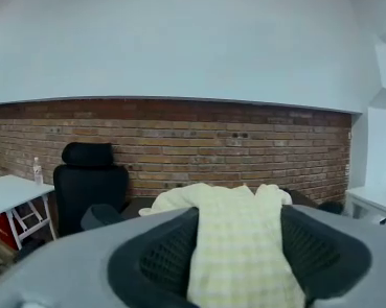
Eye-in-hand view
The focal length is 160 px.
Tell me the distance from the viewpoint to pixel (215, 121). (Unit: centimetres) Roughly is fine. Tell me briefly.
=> 108cm, roughly.
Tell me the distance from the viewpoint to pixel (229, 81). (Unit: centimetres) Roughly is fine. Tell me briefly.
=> 91cm, roughly.
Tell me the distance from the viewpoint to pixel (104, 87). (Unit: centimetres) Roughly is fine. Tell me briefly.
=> 98cm, roughly.
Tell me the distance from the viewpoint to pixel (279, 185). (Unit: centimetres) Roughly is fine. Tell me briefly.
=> 111cm, roughly.
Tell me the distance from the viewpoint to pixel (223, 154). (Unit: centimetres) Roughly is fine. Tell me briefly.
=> 111cm, roughly.
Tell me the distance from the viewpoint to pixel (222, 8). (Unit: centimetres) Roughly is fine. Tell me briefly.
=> 83cm, roughly.
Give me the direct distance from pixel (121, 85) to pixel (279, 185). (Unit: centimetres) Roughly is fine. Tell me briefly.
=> Looks like 133cm.
